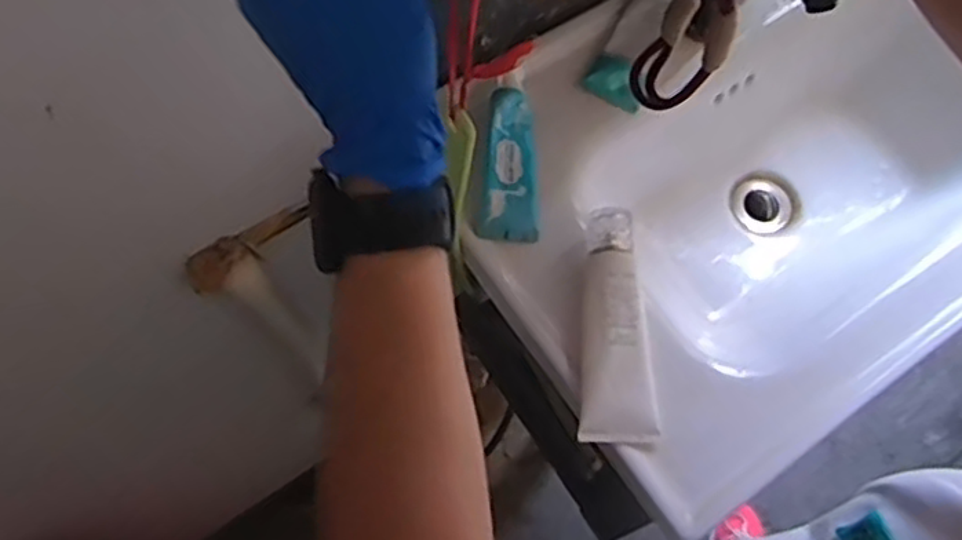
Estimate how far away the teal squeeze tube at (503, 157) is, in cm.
65.9
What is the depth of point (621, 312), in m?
0.59
